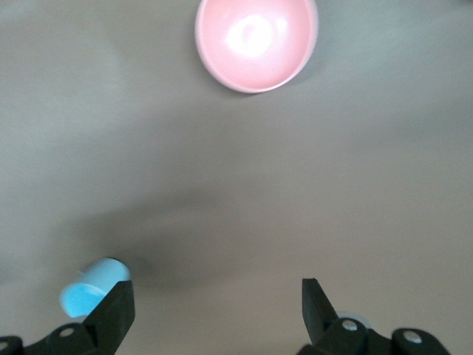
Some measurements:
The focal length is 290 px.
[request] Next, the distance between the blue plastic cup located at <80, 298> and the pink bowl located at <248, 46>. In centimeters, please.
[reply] 43.0 centimetres or so.
